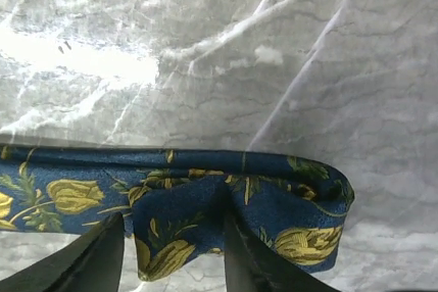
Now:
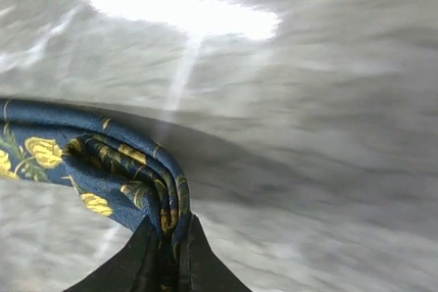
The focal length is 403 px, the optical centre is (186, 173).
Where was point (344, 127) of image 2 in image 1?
[416, 168]
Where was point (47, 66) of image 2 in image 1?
[93, 122]
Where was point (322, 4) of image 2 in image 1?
[416, 65]
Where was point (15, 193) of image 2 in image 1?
[5, 264]
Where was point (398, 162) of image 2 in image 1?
out of view
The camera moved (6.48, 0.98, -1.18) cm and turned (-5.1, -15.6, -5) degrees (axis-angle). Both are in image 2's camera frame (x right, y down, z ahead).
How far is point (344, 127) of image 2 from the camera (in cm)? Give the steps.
In image 1: (416, 168)
Lens distortion: small
With the camera's turn undone = (416, 168) rotated by (5.1, 15.6, 5) degrees = (596, 157)
Parallax in x = 596 − 344 = 252 px
Pixels from centre = 596 − 186 = 410 px
Depth = (focal length × move right − pixels from centre × move ahead) ÷ parallax = (403 × 6.48 − 410 × (-1.18)) ÷ 252 = (2611.44 − (-483.8)) ÷ 252 = 3095.24 ÷ 252 = 12.3 cm
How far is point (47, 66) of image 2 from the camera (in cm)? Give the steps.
In image 1: (93, 122)
Lens distortion: small
With the camera's turn undone = (93, 122) rotated by (5.1, 15.6, 5) degrees = (210, 83)
Parallax in x = 210 − 47 = 163 px
Pixels from centre = 210 − 186 = 24 px
Depth = (focal length × move right − pixels from centre × move ahead) ÷ parallax = (403 × 6.48 − 24 × (-1.18)) ÷ 163 = (2611.44 − (-28.32)) ÷ 163 = 2639.76 ÷ 163 = 16.2 cm
